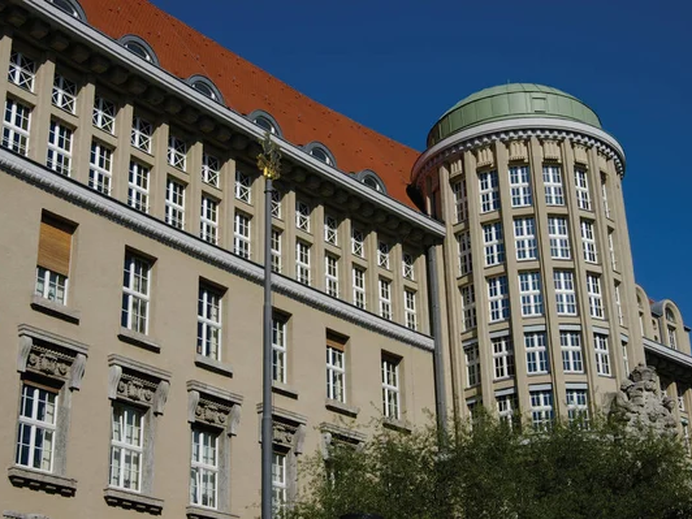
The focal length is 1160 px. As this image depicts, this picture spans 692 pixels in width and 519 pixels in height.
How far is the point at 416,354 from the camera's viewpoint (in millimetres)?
41218

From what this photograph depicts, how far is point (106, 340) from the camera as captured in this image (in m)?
30.2

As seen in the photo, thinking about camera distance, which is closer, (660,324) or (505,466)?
(505,466)

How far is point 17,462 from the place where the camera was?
88.9 feet

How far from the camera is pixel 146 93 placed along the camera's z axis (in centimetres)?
3415

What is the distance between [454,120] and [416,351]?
979cm

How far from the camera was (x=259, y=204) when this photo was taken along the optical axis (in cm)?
3733

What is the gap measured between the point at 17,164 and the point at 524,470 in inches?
590

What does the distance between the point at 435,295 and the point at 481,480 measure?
15.2 metres

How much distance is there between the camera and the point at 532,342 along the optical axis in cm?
4110

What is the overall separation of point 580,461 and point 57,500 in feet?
43.7

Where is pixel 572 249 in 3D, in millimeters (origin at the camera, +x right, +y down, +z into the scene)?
(8279, -380, 42196)

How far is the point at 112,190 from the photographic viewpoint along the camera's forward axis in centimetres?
3235

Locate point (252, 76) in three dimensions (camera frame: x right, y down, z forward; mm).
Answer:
(-3602, -7105, 44995)

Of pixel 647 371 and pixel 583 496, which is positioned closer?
pixel 583 496

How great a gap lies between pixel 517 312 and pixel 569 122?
308 inches

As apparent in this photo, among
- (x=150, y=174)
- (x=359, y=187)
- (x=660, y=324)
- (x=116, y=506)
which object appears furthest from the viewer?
(x=660, y=324)

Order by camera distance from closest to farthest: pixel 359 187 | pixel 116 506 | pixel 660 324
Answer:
pixel 116 506 → pixel 359 187 → pixel 660 324

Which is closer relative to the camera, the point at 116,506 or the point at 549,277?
the point at 116,506

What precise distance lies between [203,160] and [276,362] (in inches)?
262

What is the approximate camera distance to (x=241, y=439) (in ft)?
108

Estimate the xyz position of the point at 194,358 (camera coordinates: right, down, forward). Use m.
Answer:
(-4.23, 2.76, 32.47)

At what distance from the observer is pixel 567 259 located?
42137mm
